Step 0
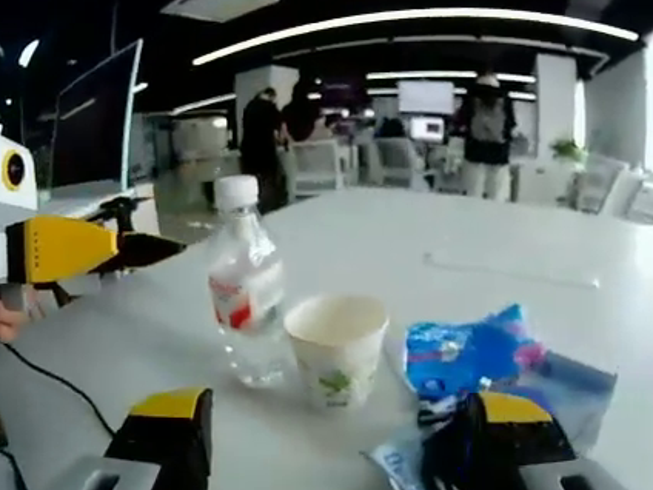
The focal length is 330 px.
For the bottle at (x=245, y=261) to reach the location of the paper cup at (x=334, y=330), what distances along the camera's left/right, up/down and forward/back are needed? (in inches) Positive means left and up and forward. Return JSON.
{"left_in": -2.5, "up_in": -2.2, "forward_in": 1.3}
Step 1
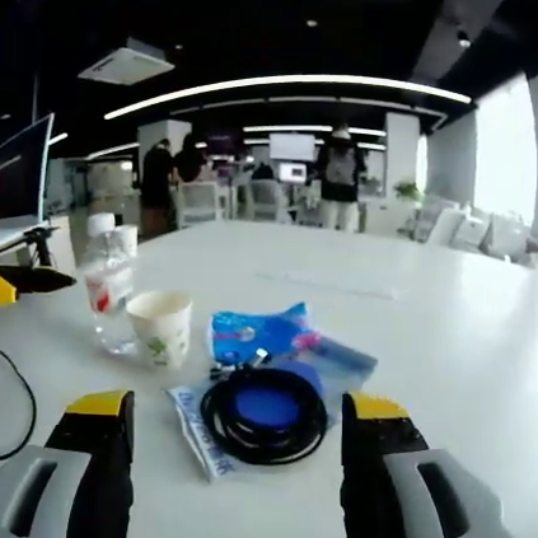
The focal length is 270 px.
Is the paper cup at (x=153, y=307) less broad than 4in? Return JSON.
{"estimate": true}
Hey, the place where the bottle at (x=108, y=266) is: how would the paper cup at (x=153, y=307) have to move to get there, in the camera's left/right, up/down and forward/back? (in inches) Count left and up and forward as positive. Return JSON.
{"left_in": 1.8, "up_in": 1.9, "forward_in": -1.2}
